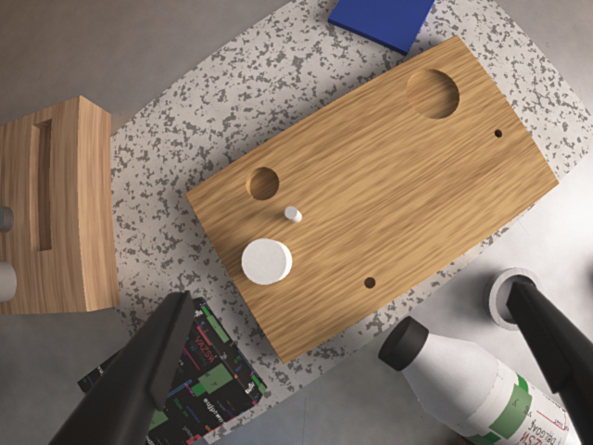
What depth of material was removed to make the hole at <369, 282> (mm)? approximately 6 millimeters
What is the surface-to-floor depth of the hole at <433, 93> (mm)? approximately 5 millimeters
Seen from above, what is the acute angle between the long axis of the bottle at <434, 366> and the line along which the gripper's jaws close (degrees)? approximately 38 deg
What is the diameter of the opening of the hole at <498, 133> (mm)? approximately 6 millimeters
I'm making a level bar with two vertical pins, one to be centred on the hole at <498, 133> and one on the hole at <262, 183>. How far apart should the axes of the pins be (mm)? approximately 155 millimeters
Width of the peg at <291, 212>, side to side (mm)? approximately 7 millimeters
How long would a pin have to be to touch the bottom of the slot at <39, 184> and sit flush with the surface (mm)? approximately 9 millimeters
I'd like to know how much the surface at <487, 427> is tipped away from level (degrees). approximately 22 deg
